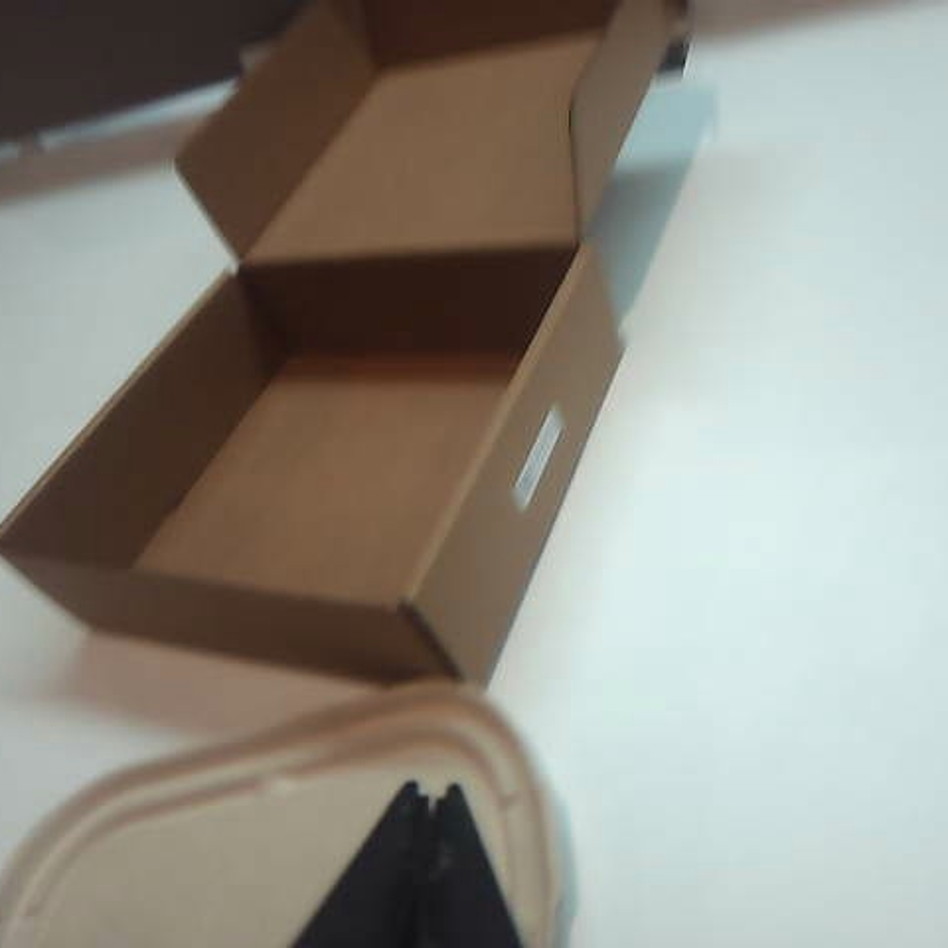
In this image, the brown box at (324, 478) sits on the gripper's left.
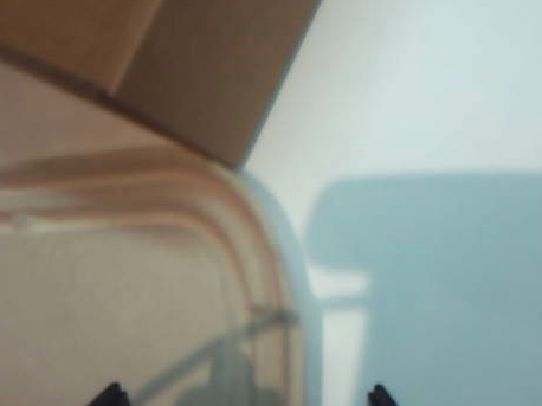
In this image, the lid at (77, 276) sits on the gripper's left.
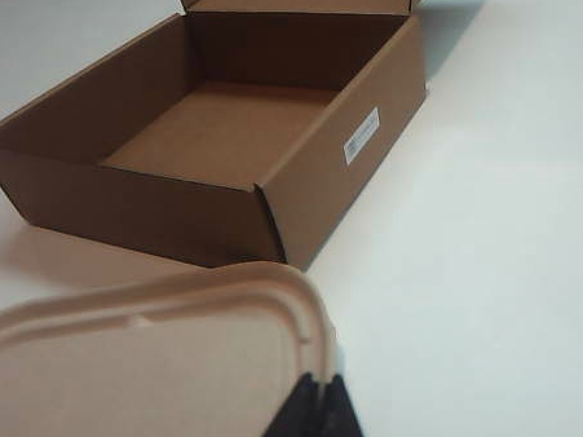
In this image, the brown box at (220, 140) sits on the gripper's left.
